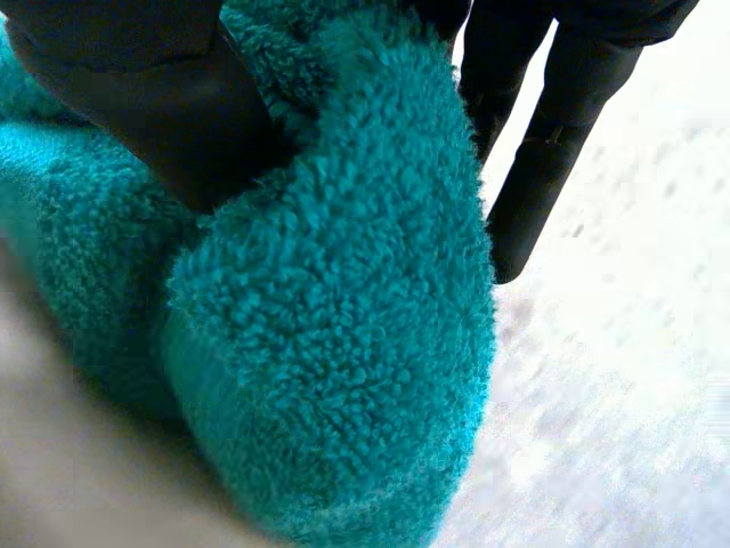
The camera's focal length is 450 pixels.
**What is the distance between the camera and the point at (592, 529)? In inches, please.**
18.9 inches or so.

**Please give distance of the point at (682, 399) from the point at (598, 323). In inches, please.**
Straight line: 4.7 inches.

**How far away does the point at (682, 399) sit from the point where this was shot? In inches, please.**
I'd say 19.1 inches.

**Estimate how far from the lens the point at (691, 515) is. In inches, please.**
Approximately 18.7 inches.

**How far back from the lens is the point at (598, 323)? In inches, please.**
About 19.6 inches from the camera.

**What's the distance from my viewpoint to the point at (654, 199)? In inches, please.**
Estimated at 19.9 inches.

